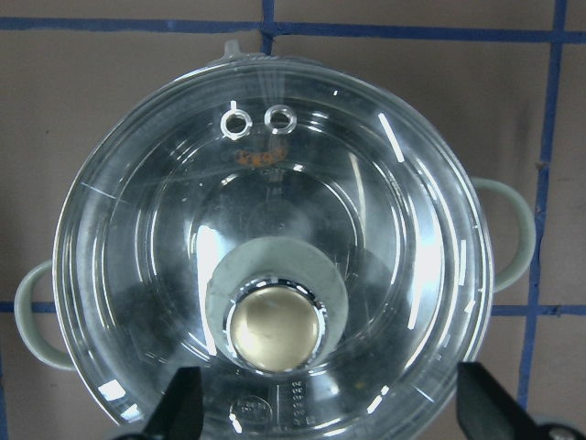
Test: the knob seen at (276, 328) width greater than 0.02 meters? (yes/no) Yes.
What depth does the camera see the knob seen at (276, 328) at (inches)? 7.1
